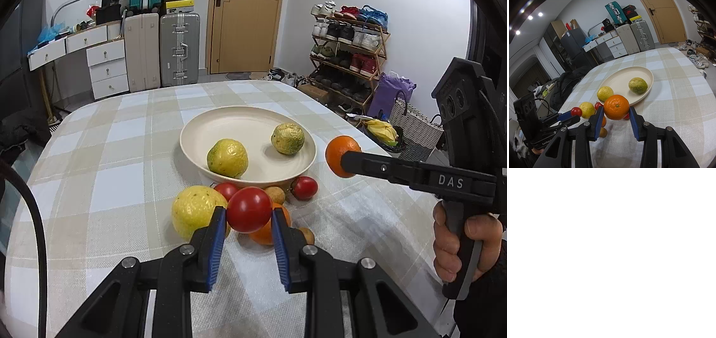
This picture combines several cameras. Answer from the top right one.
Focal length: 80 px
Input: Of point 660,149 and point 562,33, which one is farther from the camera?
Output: Point 562,33
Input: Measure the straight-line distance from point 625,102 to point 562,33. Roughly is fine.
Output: About 286cm
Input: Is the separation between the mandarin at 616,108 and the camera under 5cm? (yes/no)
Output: No
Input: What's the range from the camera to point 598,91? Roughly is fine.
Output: About 24cm
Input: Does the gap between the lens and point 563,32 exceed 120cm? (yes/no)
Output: Yes
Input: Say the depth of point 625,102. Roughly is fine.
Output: About 12cm
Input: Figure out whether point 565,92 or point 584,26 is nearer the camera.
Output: Point 565,92
